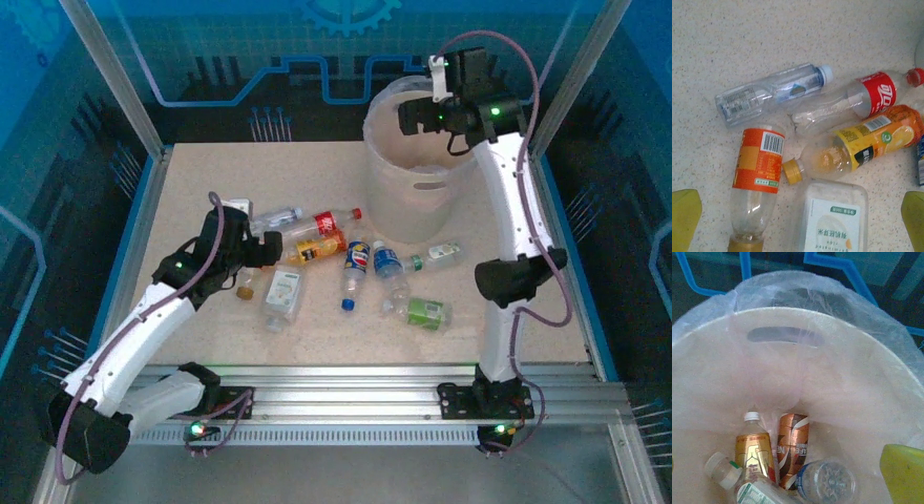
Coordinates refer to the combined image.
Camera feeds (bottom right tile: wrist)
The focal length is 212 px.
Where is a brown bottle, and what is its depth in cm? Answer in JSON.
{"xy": [792, 447], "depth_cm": 38.5}
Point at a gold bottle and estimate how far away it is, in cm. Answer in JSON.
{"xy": [754, 453], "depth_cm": 37.0}
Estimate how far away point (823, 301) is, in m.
0.202
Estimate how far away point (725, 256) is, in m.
0.343
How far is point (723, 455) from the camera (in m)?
0.347
